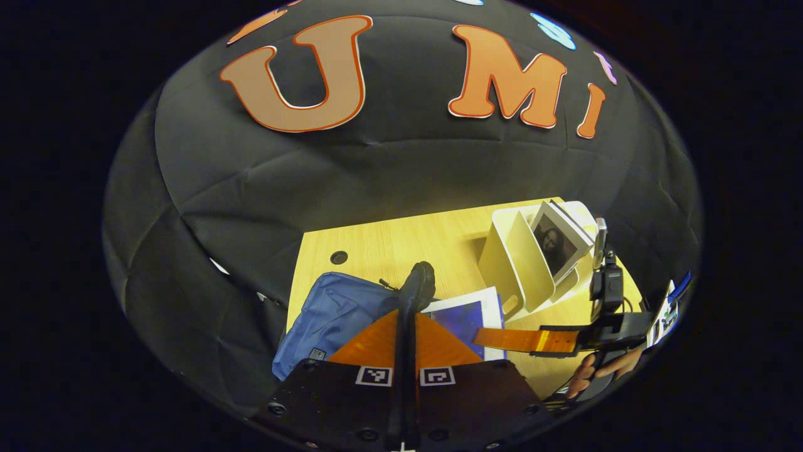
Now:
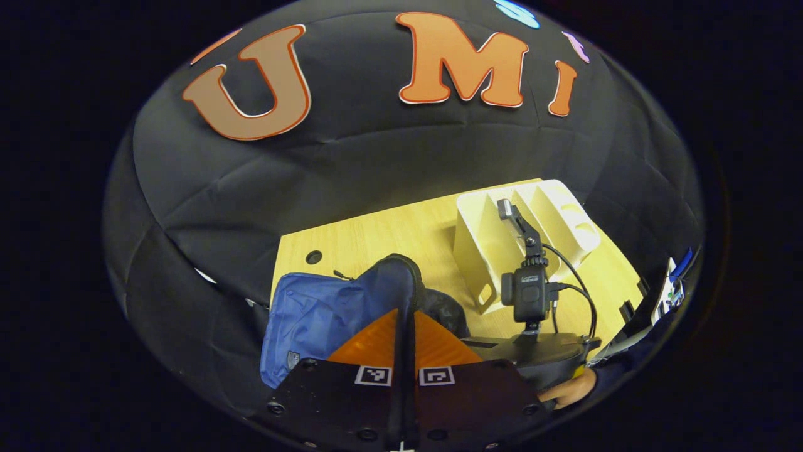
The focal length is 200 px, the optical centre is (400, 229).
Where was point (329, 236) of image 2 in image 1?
[356, 238]
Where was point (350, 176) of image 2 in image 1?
[386, 180]
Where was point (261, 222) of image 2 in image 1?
[286, 217]
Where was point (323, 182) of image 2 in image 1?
[358, 183]
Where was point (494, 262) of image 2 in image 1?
[519, 274]
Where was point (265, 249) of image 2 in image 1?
[286, 244]
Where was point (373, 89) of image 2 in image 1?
[424, 97]
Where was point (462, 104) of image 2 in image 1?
[502, 121]
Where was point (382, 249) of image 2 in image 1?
[409, 255]
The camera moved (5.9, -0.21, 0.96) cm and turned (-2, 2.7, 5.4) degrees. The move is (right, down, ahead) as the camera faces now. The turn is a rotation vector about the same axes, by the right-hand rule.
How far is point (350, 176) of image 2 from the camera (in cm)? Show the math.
Same point in image 1: (386, 180)
Lens distortion: too large to triangulate
Estimated depth ≈ 51.4 cm
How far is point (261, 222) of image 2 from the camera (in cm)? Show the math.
Same point in image 1: (286, 217)
Lens distortion: too large to triangulate
Estimated depth ≈ 54.0 cm
